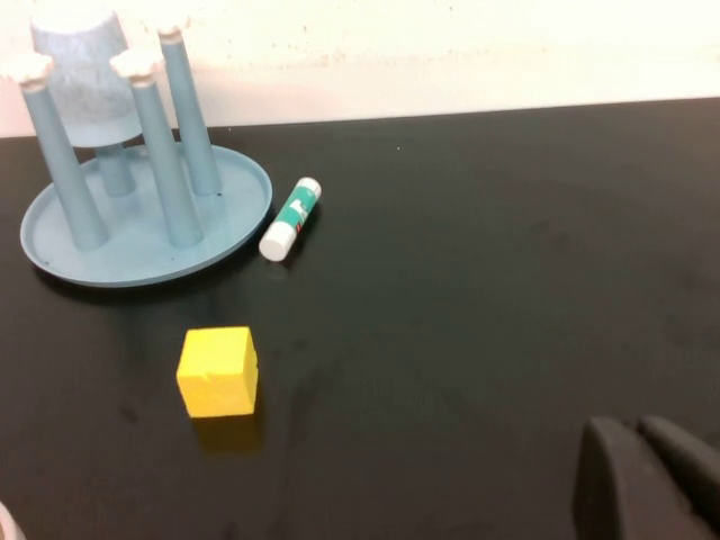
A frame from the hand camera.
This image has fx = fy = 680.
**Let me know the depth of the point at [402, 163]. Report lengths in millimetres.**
approx. 548 mm

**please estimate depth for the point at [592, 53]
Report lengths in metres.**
approx. 0.587 m

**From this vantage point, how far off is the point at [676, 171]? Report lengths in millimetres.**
approx. 521 mm

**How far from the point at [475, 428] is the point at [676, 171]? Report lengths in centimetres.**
approx. 29.8 cm

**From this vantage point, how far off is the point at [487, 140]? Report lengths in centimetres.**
approx. 57.0 cm

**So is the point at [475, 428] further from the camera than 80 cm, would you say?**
no

